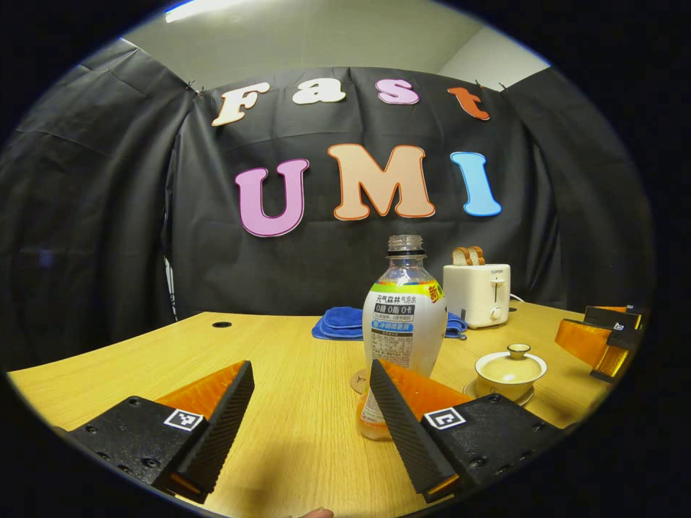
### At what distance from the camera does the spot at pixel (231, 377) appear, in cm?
around 10.1 cm

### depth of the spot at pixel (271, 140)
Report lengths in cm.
around 77.7 cm

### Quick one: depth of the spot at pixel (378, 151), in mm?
around 800 mm

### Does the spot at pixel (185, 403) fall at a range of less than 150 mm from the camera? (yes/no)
yes

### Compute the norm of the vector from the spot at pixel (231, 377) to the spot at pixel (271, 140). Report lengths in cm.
around 94.4 cm

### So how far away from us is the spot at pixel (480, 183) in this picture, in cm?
around 77.8 cm

